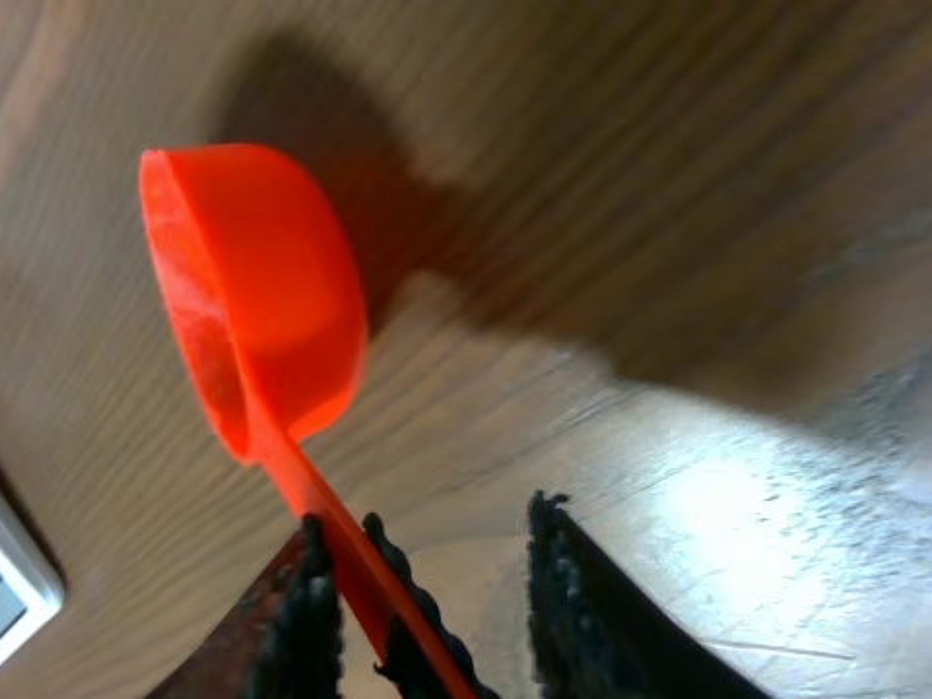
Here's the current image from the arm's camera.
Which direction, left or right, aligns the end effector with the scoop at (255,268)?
left
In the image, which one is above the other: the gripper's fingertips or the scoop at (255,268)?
the scoop at (255,268)
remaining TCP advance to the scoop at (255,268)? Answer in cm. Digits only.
4.2
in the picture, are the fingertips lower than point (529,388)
yes
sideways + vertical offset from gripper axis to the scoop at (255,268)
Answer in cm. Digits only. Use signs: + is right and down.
(-3.0, -3.5)
